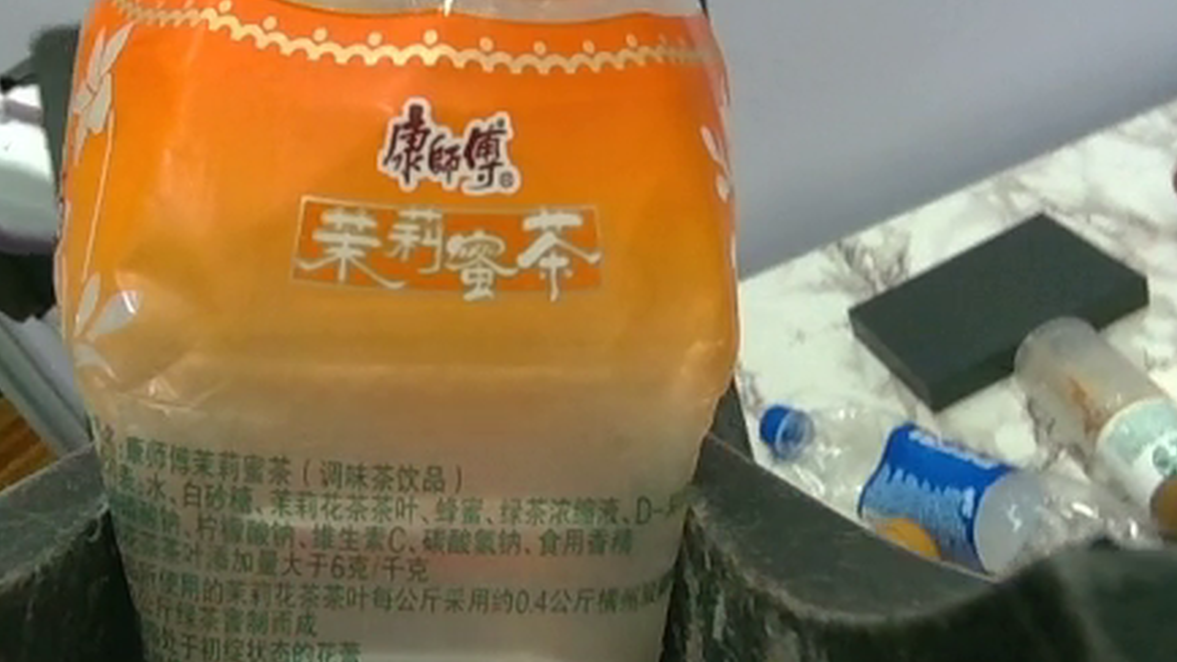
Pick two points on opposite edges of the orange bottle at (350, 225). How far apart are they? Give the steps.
Actual size ≈ 5.7 cm
Edges: (63, 225), (733, 225)
Size in the image = 733 − 63 = 670 px
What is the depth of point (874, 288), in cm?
80.1
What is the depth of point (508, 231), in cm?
8.3
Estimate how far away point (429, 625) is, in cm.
8.7
